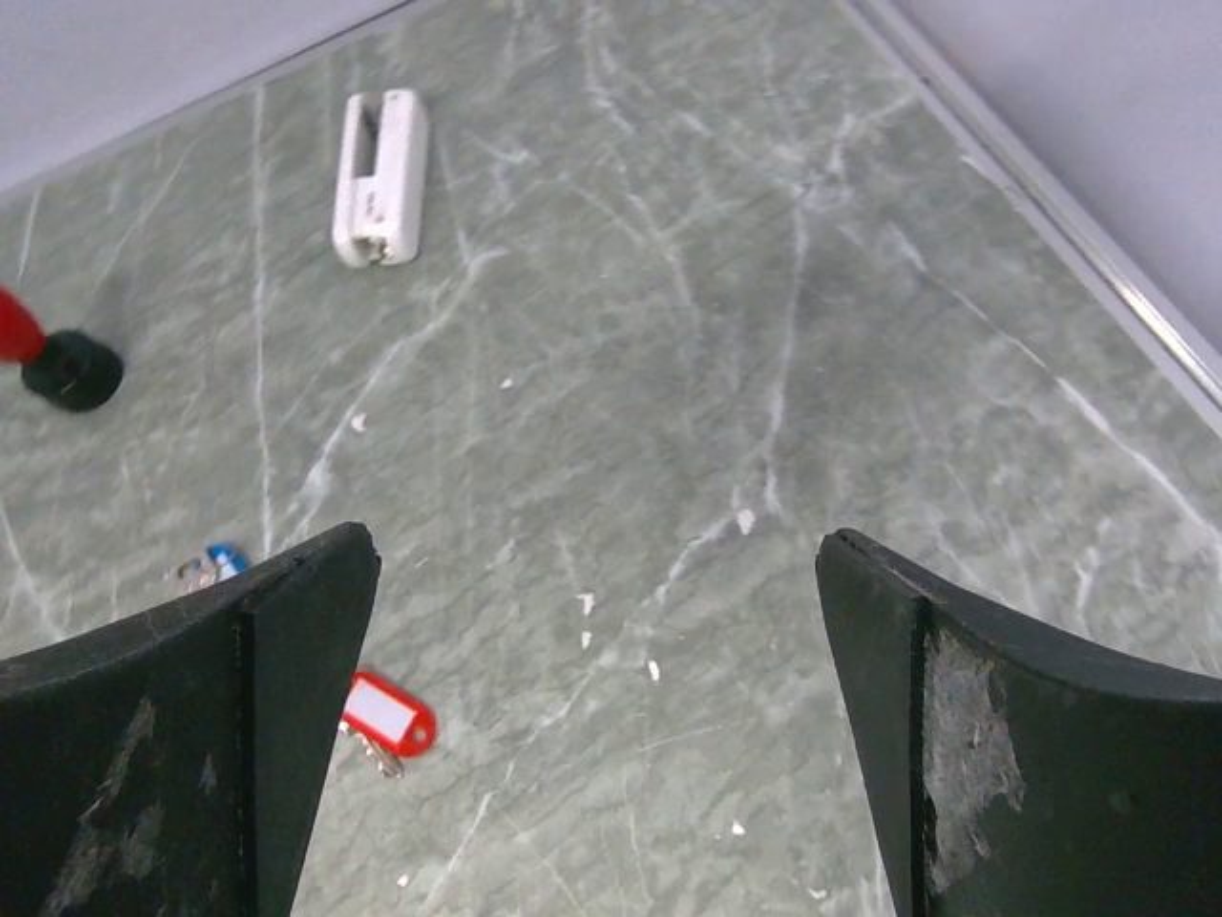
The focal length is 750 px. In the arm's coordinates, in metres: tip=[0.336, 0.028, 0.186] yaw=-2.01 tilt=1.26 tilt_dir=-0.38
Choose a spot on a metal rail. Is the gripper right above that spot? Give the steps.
Metal rail: pixel (1070, 230)
Where the gripper would land: (685, 648)
Gap right in the image: about 0.193 m
Gap up in the image: about 0.197 m
Image right, in the arm's axes = (cos(yaw), sin(yaw)) = (cos(-2.01), sin(-2.01)) = (-0.425, -0.905)
Image up, in the arm's axes = (-sin(yaw), cos(yaw)) = (0.905, -0.425)
Move = gap right * image right + gap up * image up = 0.193 * (-0.425, -0.905) + 0.197 * (0.905, -0.425) = (0.096, -0.258) m
Goal = tip + move = (0.336, 0.028) + (0.096, -0.258) = (0.432, -0.230) m
Length of the move = sqrt(0.096^2 + (-0.258)^2) = 0.275 m
Lined up (within 0.02 m)? 0.275 >= 0.02, so no
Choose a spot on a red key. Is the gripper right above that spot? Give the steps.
Red key: pixel (388, 713)
Where the gripper would land: (685, 648)
Gap right in the image: about -0.125 m
Gap up in the image: about -0.027 m
Image right, in the arm's axes = (cos(yaw), sin(yaw)) = (cos(-2.01), sin(-2.01)) = (-0.425, -0.905)
Image up, in the arm's axes = (-sin(yaw), cos(yaw)) = (0.905, -0.425)
Move = gap right * image right + gap up * image up = -0.125 * (-0.425, -0.905) + (-0.027) * (0.905, -0.425) = (0.029, 0.125) m
Goal = tip + move = (0.336, 0.028) + (0.029, 0.125) = (0.365, 0.153) m
Length of the move = sqrt(0.029^2 + 0.125^2) = 0.128 m
Lined up (within 0.02 m)? 0.128 >= 0.02, so no
